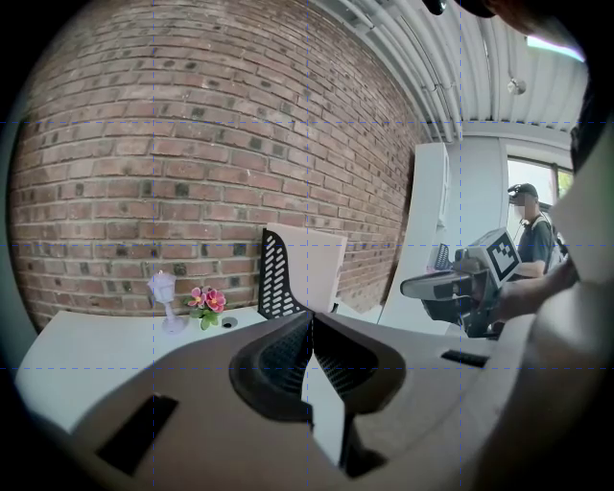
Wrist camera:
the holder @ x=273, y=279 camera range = 431 mm
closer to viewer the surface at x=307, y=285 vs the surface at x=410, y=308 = the surface at x=307, y=285
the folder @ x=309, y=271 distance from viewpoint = 365 mm
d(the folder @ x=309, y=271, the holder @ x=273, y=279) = 133 mm
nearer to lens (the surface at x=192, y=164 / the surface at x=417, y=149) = the surface at x=192, y=164
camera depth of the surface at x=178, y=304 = 361 mm
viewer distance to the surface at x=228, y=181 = 383 mm
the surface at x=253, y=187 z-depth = 431 mm
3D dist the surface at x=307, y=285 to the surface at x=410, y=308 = 1235 mm
